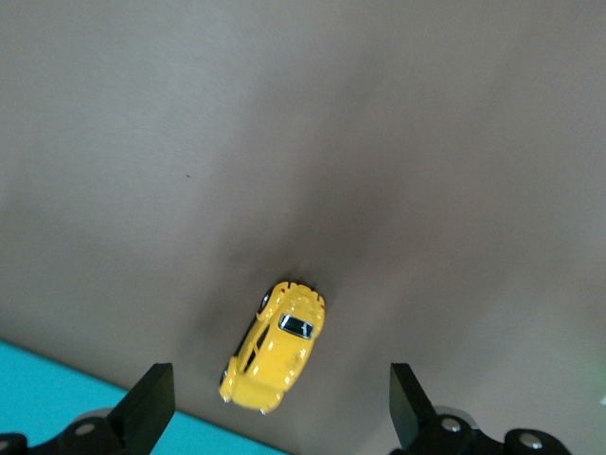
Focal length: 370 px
Along the tool axis, the car located at x=275, y=345 sits beyond the tool tip by 0.088 m.
The arm's lateral step to align the jaws with the turquoise tray located at x=58, y=402 is 0.145 m to the left.
With respect to the fingers, the car located at x=275, y=345 is located on the left.
Counting only the direction the gripper points, the turquoise tray located at x=58, y=402 is ahead of the jaw tips by 0.059 m.
